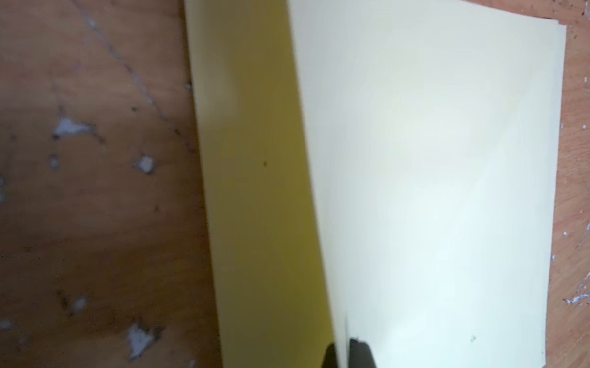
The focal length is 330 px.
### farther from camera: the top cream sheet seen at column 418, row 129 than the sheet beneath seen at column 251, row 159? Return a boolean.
True

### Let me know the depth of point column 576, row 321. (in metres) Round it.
Roughly 0.21 metres

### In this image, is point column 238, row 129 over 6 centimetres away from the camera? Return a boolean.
True

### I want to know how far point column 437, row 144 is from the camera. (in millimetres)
Roughly 119 millimetres

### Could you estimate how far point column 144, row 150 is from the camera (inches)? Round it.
Roughly 3 inches

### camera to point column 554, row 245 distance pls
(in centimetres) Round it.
Roughly 18 centimetres

